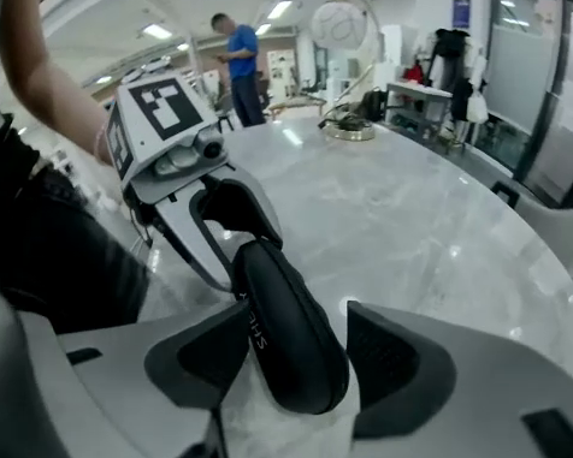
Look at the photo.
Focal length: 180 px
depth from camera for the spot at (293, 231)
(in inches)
10.2 in.
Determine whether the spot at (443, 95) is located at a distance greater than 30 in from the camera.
Yes.
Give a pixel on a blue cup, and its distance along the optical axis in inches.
Can't see any blue cup.
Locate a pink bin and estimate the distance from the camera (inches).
Pink bin not found.
